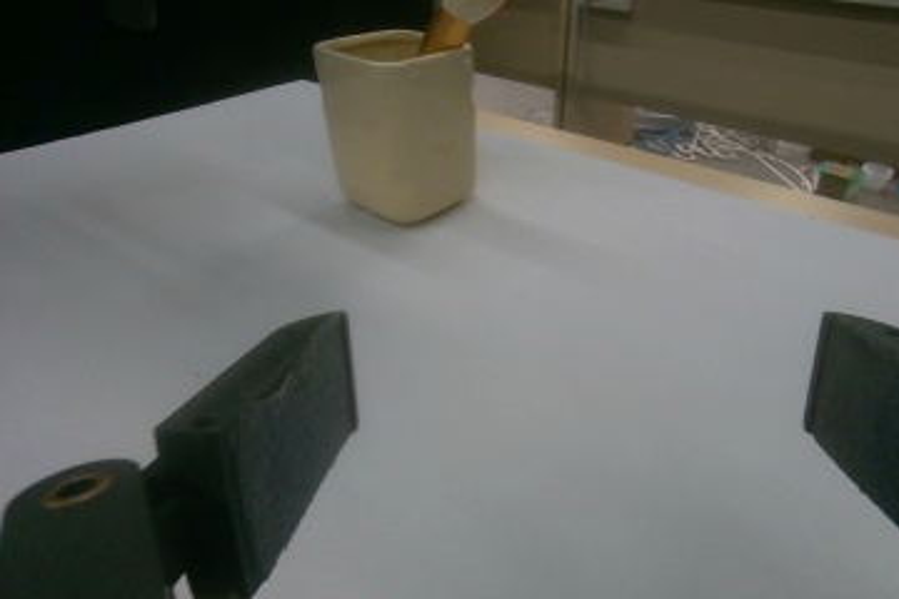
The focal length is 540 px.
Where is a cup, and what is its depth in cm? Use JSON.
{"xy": [398, 106], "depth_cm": 32.8}
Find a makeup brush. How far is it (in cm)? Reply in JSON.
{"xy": [450, 31], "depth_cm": 34.0}
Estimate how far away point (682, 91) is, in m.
1.535
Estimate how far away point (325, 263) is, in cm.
34.1
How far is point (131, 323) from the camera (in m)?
0.288
